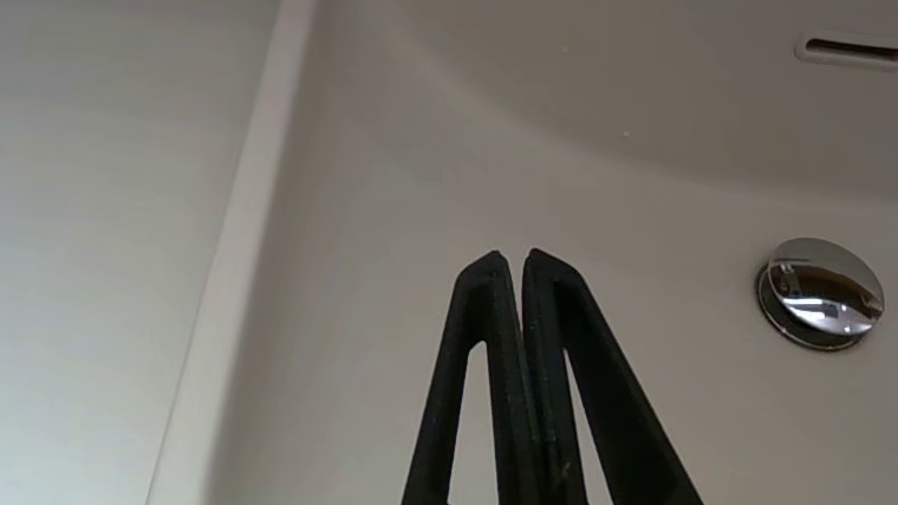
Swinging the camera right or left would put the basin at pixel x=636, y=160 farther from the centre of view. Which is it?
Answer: left
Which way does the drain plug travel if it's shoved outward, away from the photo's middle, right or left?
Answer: right
